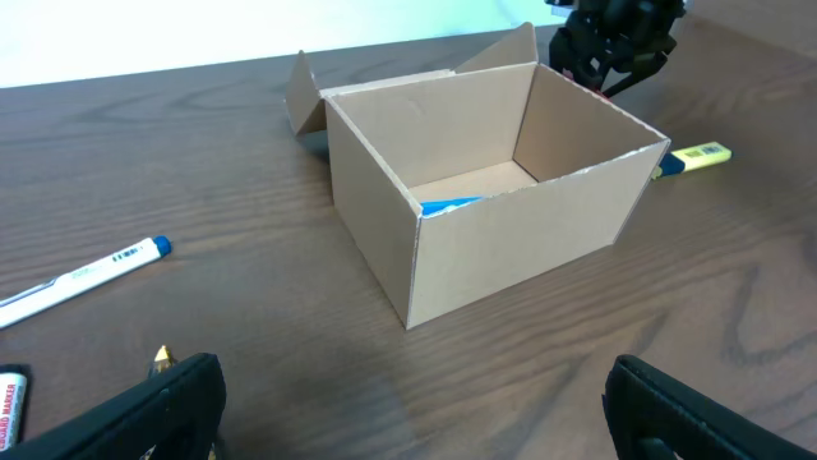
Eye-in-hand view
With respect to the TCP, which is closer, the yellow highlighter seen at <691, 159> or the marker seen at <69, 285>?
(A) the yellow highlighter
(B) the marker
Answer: B
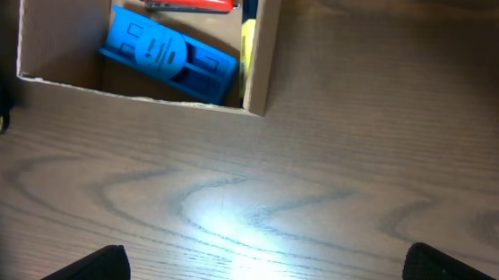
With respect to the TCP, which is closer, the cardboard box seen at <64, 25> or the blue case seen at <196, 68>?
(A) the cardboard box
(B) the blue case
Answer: B
